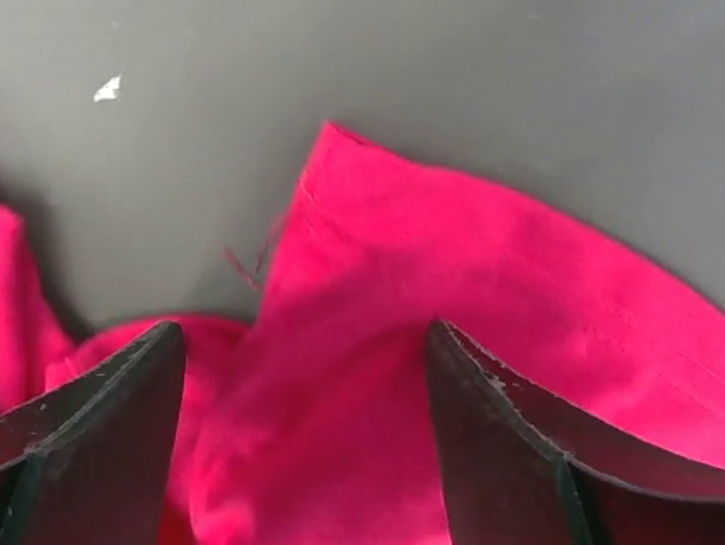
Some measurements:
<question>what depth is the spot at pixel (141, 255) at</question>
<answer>About 14.4 centimetres.</answer>
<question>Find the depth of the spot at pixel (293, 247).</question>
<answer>Roughly 13.8 centimetres from the viewpoint.</answer>
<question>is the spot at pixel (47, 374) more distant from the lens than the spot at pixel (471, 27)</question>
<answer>yes</answer>
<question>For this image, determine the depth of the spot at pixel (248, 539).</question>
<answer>Around 13.9 centimetres.</answer>
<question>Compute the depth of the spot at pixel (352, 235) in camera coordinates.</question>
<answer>Maybe 13.6 centimetres.</answer>
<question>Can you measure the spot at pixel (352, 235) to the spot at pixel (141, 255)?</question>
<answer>~4.8 centimetres</answer>
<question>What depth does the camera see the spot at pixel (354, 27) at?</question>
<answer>12.3 centimetres or so.</answer>
